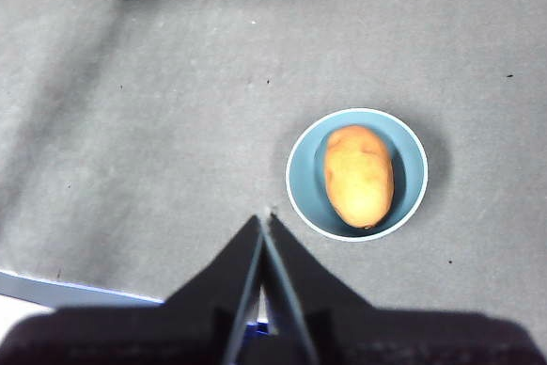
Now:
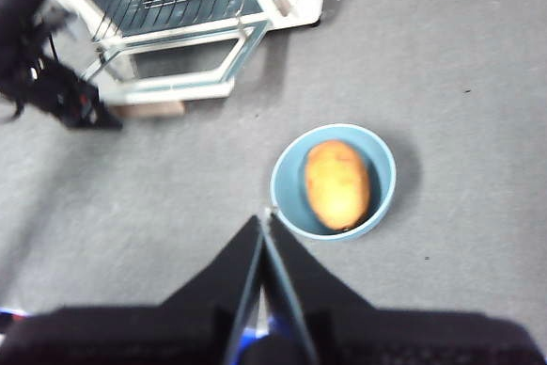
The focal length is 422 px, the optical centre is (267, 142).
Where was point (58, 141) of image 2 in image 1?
[46, 90]
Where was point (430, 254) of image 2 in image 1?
[454, 258]
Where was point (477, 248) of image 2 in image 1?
[506, 256]
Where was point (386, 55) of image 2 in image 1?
[420, 23]
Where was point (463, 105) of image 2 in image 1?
[504, 92]
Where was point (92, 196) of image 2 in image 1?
[86, 156]
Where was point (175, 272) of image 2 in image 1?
[176, 249]
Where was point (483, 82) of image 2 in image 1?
[529, 66]
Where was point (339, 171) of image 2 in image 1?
[364, 165]
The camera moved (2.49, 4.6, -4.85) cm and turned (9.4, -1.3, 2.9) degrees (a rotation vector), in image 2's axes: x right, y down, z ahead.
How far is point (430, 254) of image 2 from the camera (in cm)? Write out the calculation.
In image 1: (454, 258)
Lens distortion: small
With the camera's turn undone = (454, 258) rotated by (-9.4, 1.3, -2.9) degrees = (485, 328)
Shift in y = 328 - 254 = 74 px
Pixels from centre = 328 - 142 = 186 px
Depth = (focal length × move down - pixels from centre × move ahead) / shift = (422 × 4.6 - 186 × (-4.85)) / 74 = (1941.2 - (-902.1)) / 74 = 2843.3 / 74 = 38.4 cm
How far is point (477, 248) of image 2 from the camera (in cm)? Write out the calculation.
In image 1: (506, 256)
Lens distortion: small
With the camera's turn undone = (506, 256) rotated by (-9.4, 1.3, -2.9) degrees = (541, 323)
Shift in y = 323 - 248 = 75 px
Pixels from centre = 323 - 142 = 181 px
Depth = (focal length × move down - pixels from centre × move ahead) / shift = (422 × 4.6 - 181 × (-4.85)) / 75 = (1941.2 - (-877.85)) / 75 = 2819.05 / 75 = 37.6 cm
